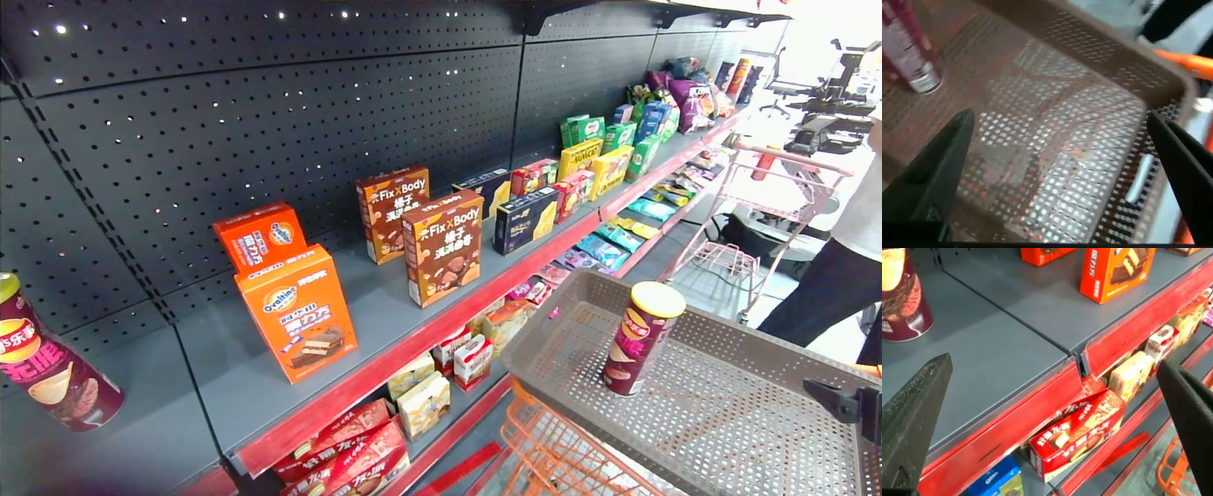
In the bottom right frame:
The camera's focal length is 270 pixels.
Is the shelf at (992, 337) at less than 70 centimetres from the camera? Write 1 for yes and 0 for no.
1
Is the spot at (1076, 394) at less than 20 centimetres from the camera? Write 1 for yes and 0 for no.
0
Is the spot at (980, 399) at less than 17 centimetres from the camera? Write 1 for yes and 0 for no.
0
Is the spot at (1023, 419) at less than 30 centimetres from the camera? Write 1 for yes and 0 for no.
1
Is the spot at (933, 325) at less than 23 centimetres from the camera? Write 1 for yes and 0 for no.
0
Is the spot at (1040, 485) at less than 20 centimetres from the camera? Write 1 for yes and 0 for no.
0
